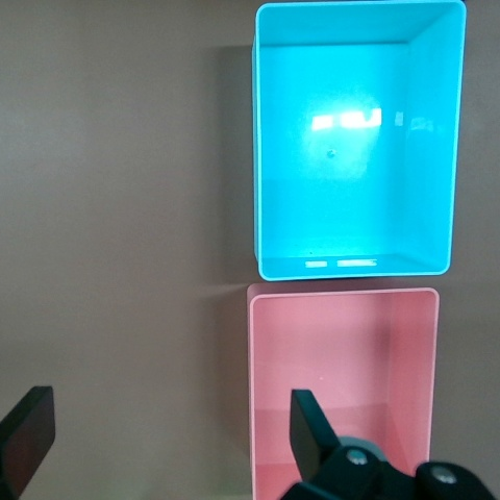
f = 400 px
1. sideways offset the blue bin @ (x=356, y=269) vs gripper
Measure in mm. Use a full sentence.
The lateral offset of the blue bin @ (x=356, y=269) from the gripper fingertips is 215mm to the right.
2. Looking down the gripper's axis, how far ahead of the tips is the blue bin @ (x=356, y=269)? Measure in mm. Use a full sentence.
In the pointing direction, the distance still to close between the jaws and the blue bin @ (x=356, y=269) is 361mm.
